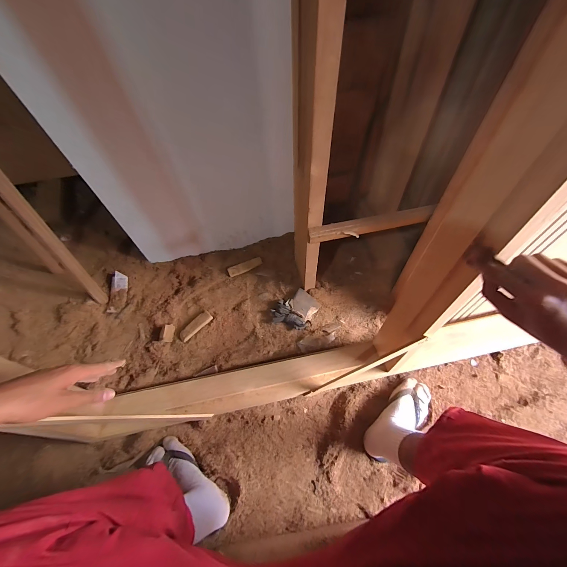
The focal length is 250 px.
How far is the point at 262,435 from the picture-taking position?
0.695 metres

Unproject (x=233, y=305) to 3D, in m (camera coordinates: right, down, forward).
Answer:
(-0.172, 0.074, 0.845)

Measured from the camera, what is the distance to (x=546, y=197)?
0.866 feet

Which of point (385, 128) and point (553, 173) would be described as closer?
point (553, 173)

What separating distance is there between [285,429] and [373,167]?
33.63 inches

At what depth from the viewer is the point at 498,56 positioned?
51.1 cm

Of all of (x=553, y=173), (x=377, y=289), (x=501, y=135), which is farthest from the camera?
(x=377, y=289)

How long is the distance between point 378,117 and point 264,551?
1166 mm

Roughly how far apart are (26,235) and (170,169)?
50.7 cm

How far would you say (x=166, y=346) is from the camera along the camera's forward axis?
0.780 metres

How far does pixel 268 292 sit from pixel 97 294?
581mm

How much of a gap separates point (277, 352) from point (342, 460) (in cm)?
34.0

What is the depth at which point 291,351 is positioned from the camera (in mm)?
801

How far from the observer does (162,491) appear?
18.60 inches

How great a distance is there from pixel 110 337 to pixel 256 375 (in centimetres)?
50.8

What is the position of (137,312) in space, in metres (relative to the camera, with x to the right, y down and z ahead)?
(-0.491, 0.097, 0.826)

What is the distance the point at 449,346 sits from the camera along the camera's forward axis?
0.770m

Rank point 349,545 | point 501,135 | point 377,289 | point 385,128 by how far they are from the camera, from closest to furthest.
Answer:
point 501,135
point 349,545
point 385,128
point 377,289

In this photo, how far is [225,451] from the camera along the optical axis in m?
0.667

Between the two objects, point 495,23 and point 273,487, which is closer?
point 495,23

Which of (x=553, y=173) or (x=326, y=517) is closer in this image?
(x=553, y=173)

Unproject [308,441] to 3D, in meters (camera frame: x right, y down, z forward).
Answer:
(0.069, 0.446, 0.696)

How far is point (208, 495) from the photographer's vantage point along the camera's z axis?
0.568 m
